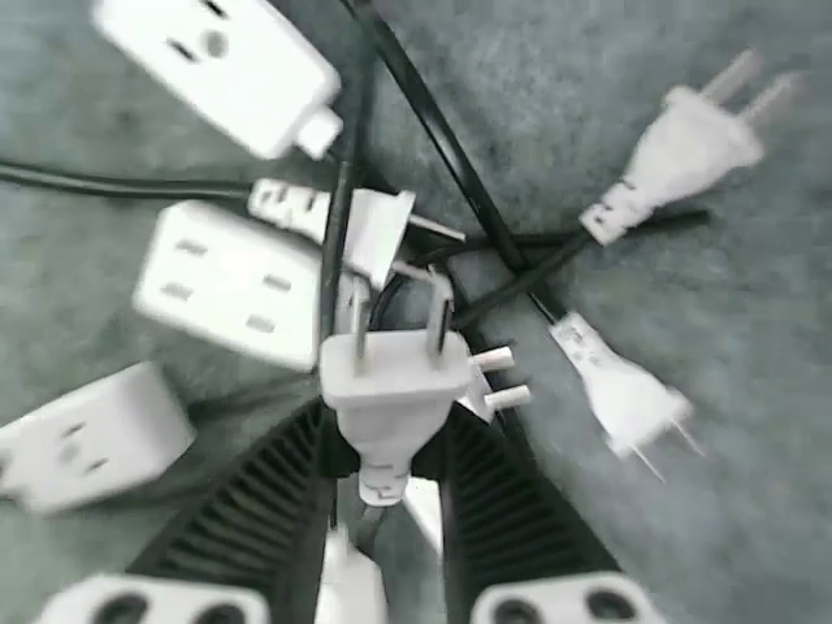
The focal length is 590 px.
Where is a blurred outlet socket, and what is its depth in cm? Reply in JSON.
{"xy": [78, 443], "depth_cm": 18.9}
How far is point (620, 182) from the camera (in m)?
0.168
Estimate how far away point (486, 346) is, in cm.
18.4
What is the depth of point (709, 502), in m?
0.189
